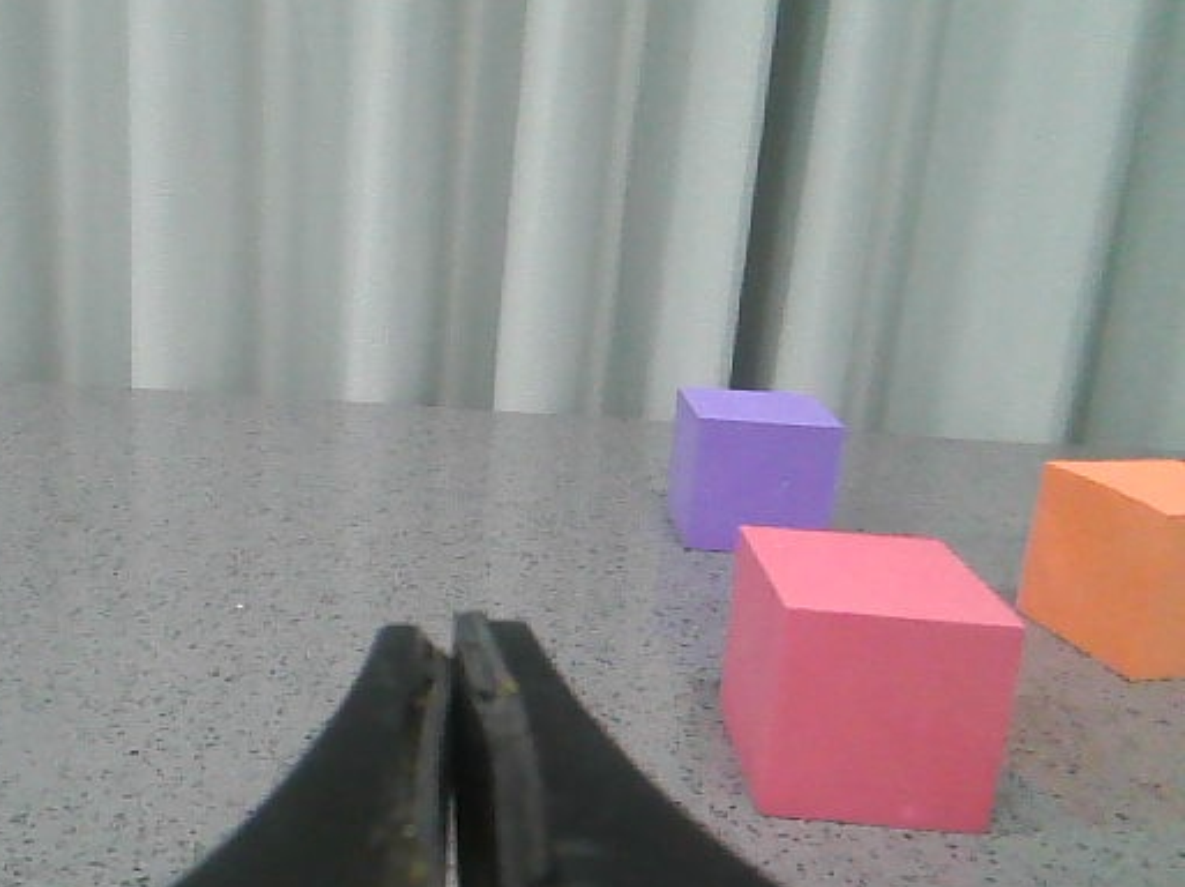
Q: The red-pink cube at (874, 654): how wide?
(A) 13.4 cm
(B) 7.8 cm
A: B
Q: Judging from the image, how far is the red-pink cube at (874, 654) from the orange cube at (1105, 555)?
(A) 8.9 cm
(B) 17.1 cm
A: B
Q: Can you see whether the purple cube at (756, 456) or the orange cube at (1105, 555) is farther from the camera?
(A) the purple cube
(B) the orange cube
A: A
